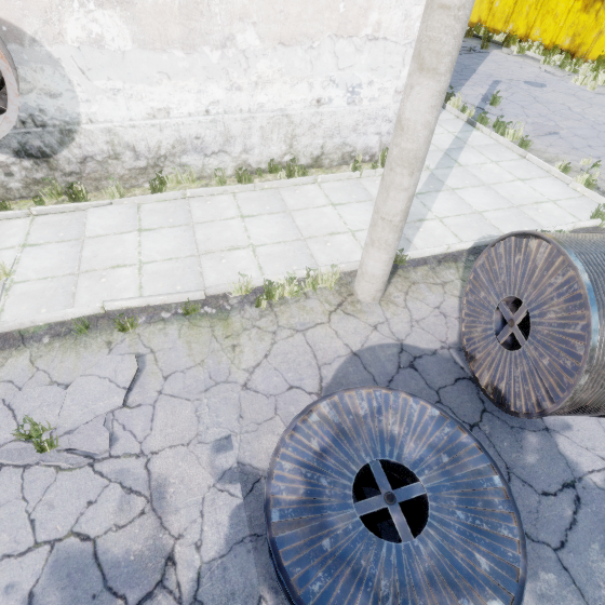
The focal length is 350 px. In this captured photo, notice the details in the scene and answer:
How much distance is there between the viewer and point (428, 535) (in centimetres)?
270

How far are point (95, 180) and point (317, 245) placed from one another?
5.00 meters

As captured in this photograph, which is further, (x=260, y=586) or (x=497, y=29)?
(x=497, y=29)

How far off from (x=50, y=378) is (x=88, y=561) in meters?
2.28

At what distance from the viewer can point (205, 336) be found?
496cm

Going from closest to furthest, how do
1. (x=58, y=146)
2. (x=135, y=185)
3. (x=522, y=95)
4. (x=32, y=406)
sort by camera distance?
(x=32, y=406), (x=58, y=146), (x=135, y=185), (x=522, y=95)

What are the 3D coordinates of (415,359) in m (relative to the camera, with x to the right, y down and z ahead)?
(1.58, 0.81, 4.93)

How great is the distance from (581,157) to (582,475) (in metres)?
9.67

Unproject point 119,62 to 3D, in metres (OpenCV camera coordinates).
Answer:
(-3.24, -4.23, 6.09)

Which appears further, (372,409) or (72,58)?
(72,58)

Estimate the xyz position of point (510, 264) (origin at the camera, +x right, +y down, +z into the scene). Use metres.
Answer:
(2.38, -0.43, 4.08)

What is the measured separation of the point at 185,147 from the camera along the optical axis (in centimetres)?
743

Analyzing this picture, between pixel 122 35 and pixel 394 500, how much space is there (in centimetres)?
785

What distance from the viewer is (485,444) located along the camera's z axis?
4139 millimetres

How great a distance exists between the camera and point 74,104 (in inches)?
247

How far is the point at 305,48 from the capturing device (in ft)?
22.6

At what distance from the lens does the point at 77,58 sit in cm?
587

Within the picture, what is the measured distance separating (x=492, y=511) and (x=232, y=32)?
797 centimetres

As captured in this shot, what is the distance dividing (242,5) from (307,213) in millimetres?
3691

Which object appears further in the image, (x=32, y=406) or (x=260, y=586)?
(x=32, y=406)

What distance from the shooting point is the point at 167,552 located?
10.4ft

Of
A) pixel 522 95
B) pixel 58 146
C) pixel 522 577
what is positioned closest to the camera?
pixel 522 577

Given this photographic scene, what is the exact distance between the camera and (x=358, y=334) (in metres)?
5.17
